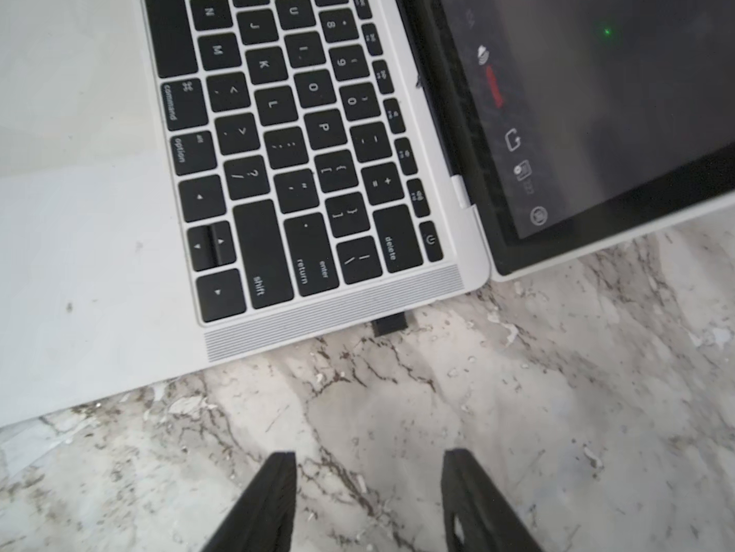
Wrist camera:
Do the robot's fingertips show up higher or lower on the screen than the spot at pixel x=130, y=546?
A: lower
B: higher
B
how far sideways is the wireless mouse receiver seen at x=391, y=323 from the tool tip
Right by 0.011 m
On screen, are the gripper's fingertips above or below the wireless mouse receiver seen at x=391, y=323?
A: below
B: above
A
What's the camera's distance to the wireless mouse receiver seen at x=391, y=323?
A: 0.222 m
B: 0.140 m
B
